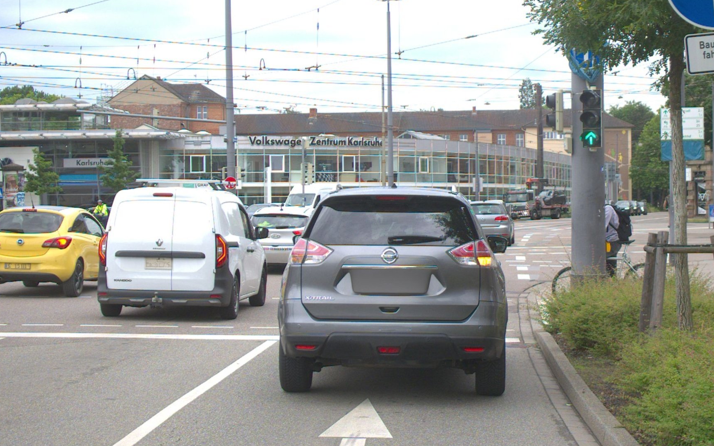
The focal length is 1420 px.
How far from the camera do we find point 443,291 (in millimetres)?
10416

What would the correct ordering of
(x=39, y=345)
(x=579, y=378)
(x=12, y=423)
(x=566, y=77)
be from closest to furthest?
(x=12, y=423) < (x=579, y=378) < (x=39, y=345) < (x=566, y=77)

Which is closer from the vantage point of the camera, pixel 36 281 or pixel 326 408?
pixel 326 408

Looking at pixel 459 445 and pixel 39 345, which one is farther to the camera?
pixel 39 345

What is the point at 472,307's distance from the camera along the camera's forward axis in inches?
409

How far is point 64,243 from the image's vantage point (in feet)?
73.6

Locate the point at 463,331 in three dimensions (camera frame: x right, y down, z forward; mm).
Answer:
(774, 783, 10335)

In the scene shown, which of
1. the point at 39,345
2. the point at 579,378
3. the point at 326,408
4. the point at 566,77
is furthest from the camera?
the point at 566,77

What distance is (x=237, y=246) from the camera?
1826cm

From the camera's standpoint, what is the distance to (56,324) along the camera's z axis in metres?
17.7

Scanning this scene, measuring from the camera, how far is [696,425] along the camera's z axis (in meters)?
7.59

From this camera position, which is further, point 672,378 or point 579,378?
point 579,378

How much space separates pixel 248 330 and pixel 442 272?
730 centimetres

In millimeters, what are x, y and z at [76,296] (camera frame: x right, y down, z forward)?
(-4491, 1158, 22701)

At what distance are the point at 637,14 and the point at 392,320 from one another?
294 centimetres

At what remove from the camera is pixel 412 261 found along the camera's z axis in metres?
10.4

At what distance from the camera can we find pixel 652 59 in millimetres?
11959

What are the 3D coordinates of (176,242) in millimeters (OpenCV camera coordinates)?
(-2289, 242, 18007)

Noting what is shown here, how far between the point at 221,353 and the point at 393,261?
4.67 m

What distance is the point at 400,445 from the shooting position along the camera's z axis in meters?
9.06

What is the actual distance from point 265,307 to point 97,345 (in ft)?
20.1

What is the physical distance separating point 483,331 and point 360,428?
3.89 ft

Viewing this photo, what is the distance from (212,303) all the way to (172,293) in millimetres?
518
